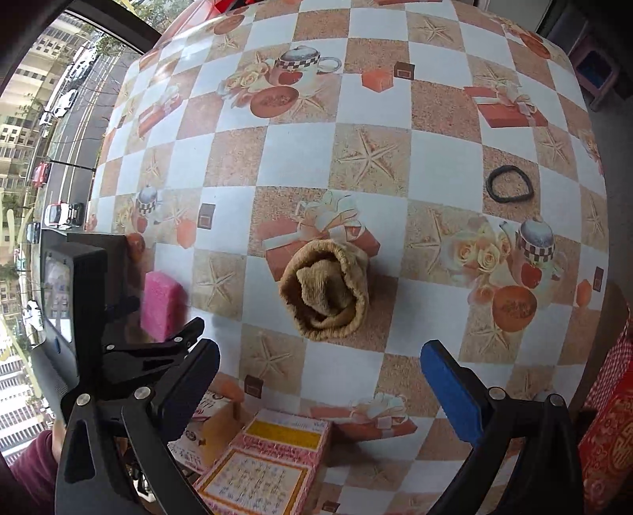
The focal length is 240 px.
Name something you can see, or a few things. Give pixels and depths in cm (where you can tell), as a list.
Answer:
- rolled tan cloth (326, 295): 12.3 cm
- red box (607, 435)
- pink box (262, 464): 13.9 cm
- black hair tie (509, 185)

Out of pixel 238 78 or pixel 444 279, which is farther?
pixel 238 78

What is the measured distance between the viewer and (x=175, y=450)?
0.580 ft

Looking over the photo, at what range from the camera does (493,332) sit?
16.7cm

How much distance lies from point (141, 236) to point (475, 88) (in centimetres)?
41.4

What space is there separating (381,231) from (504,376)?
0.180m

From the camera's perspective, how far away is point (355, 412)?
198 millimetres

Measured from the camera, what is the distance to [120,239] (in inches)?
9.77

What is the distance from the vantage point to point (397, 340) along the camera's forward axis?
0.187 metres

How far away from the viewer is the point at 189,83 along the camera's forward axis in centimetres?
22.1

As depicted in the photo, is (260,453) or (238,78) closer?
(260,453)

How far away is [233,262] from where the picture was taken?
21.7 centimetres

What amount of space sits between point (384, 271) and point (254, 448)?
0.593 ft

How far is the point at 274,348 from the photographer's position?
0.694 feet

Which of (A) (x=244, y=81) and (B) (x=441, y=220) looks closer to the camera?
(B) (x=441, y=220)

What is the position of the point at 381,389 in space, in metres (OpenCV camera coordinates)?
(0.055, 0.104, 0.191)

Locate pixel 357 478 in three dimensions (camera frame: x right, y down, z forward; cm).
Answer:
(4.3, 23.7, 20.1)

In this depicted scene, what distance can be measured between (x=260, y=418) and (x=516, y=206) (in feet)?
1.002
